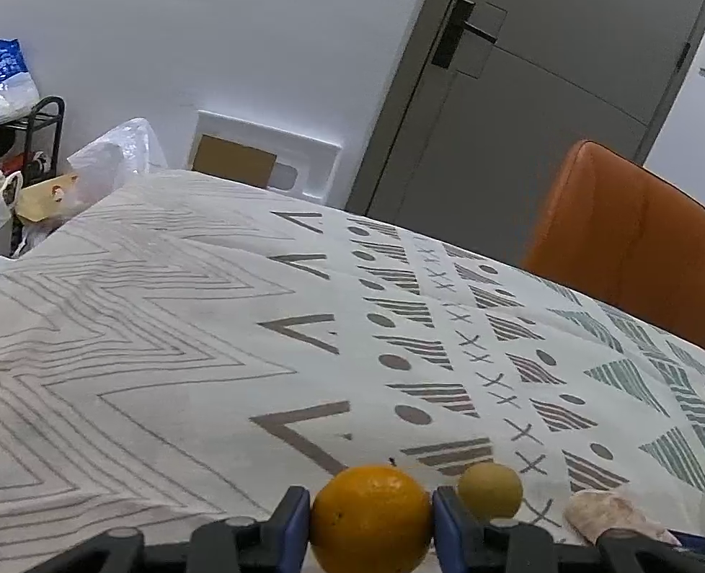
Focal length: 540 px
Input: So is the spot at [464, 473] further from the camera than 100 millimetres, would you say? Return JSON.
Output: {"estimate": true}
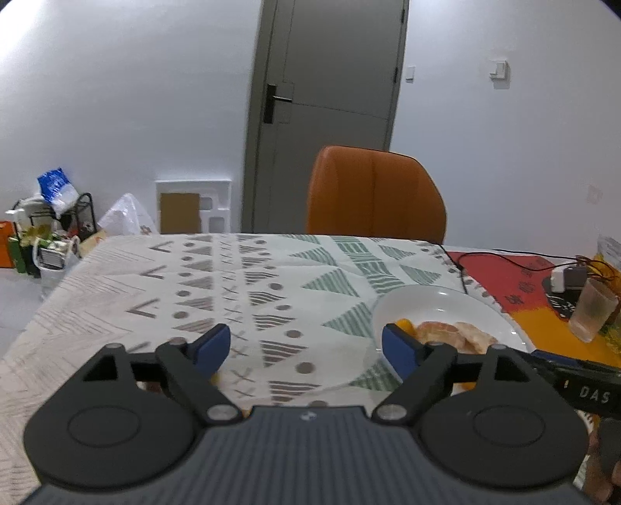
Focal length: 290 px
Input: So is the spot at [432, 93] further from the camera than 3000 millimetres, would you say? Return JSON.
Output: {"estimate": false}
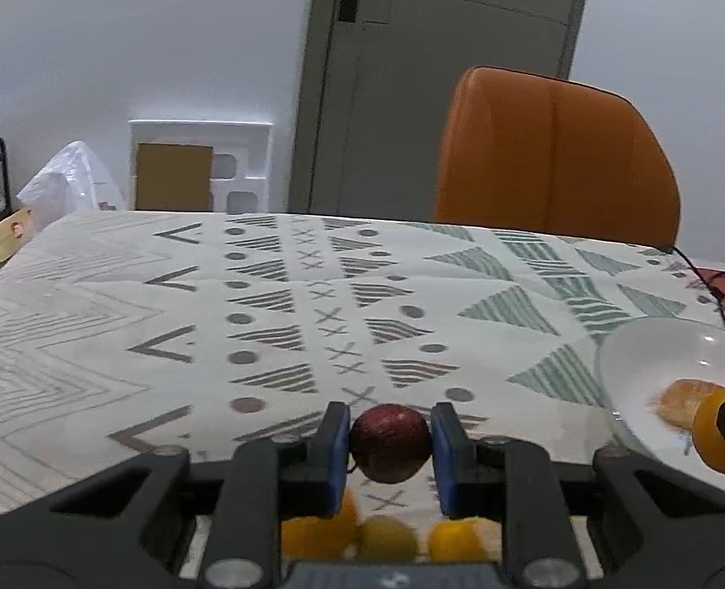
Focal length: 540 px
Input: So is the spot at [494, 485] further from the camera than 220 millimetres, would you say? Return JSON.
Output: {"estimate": false}
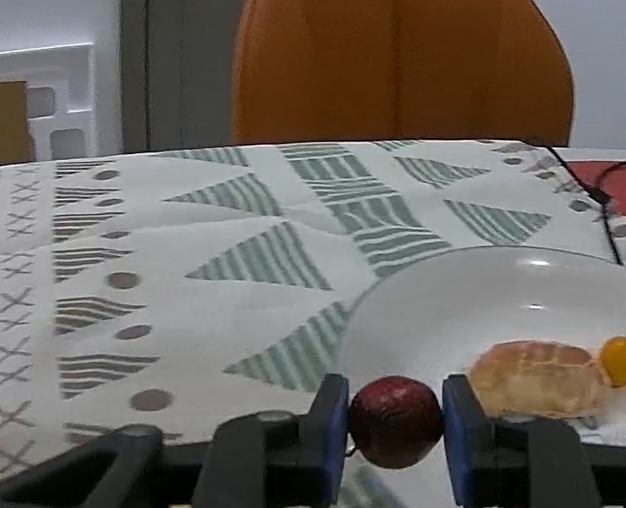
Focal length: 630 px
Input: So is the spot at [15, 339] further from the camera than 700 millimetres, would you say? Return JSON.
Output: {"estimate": false}
